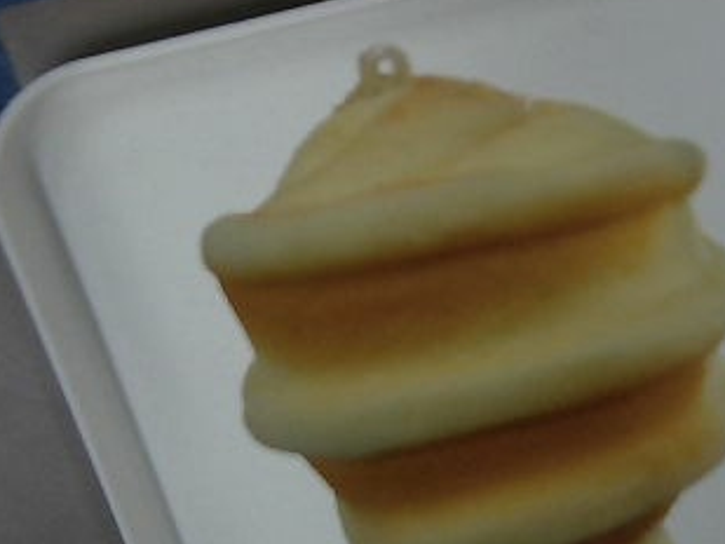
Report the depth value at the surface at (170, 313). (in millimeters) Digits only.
303
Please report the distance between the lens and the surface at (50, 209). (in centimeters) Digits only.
28.9
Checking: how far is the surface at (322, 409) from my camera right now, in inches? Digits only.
5.0
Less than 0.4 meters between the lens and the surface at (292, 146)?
yes
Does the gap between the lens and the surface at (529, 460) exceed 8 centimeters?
yes
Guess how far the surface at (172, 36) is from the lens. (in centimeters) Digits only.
27.5
